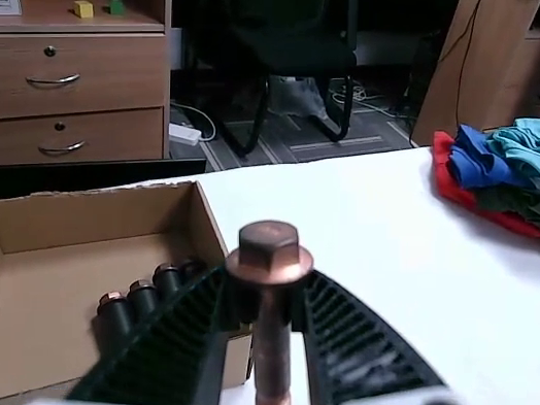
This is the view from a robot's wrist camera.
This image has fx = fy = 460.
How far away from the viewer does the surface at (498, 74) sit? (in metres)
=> approximately 1.69 m
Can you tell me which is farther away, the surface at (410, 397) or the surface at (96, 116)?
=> the surface at (96, 116)
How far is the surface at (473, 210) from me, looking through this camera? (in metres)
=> approximately 0.50 m
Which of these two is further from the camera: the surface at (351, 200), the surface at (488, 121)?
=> the surface at (488, 121)
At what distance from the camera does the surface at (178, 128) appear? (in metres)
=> approximately 1.97 m
